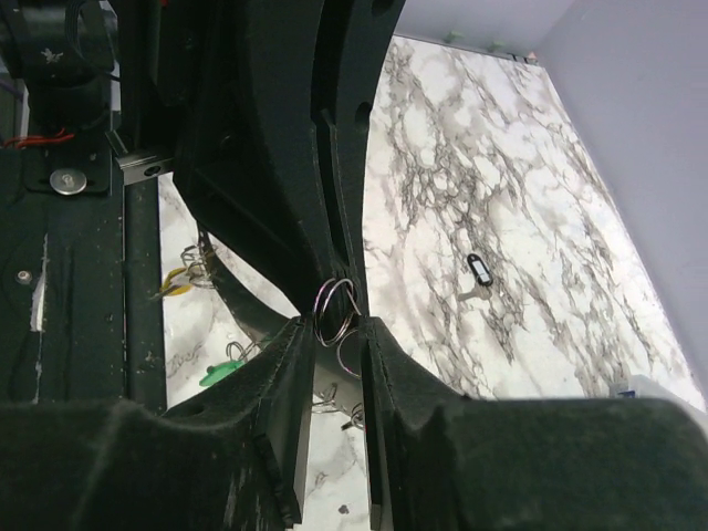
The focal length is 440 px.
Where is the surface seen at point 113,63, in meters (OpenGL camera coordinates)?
(-0.207, 0.174, -0.364)

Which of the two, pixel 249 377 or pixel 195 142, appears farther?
pixel 195 142

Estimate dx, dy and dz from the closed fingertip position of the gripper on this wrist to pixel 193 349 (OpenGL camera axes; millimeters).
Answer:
(-144, -54, -246)

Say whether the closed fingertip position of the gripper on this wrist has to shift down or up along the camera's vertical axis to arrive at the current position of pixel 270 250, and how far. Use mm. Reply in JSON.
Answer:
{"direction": "up", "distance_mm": 26}

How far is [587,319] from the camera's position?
23.47 inches

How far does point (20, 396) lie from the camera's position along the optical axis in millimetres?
332

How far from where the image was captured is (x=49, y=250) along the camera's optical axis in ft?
1.258

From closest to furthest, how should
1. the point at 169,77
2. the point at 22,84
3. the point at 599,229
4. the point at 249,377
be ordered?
the point at 249,377
the point at 169,77
the point at 22,84
the point at 599,229

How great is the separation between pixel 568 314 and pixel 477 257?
0.152 metres

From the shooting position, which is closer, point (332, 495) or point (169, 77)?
point (169, 77)

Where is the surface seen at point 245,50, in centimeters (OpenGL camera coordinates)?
(-2.5, 4.9, -9.7)

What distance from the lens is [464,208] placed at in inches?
23.55

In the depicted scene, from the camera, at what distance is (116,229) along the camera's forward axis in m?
0.416

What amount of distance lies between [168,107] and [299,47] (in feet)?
0.181

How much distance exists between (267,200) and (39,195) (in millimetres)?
372

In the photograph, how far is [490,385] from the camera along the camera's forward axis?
1.619 feet

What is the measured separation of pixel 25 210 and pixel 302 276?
0.371 metres

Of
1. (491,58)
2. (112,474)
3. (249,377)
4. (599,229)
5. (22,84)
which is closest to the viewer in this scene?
(112,474)

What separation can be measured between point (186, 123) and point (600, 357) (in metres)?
0.603

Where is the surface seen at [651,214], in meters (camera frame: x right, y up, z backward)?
(0.475, 0.088, -0.693)

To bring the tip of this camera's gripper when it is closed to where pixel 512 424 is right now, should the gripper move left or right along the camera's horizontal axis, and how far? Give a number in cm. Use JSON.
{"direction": "right", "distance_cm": 1.7}

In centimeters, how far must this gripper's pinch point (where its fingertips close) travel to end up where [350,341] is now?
1.0

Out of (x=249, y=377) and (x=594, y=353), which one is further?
(x=594, y=353)

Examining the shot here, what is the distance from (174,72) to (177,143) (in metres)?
0.034

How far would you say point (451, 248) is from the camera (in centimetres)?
55.9

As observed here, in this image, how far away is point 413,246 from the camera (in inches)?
21.18

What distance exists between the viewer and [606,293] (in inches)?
24.94
